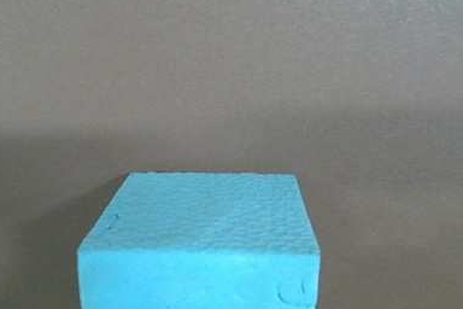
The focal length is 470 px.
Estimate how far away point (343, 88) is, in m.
0.171
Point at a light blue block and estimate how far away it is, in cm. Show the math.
Position in the image: (200, 262)
Edges: (80, 299), (315, 302)
Span in the image = √((315 - 80)² + (302 - 299)²) = 235 px
Real span ≈ 5.6 cm
Distance = focal length × real span / span in the image = 470 × 5.6 / 235 = 11.2 cm
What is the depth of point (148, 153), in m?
0.169
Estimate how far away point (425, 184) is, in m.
0.180
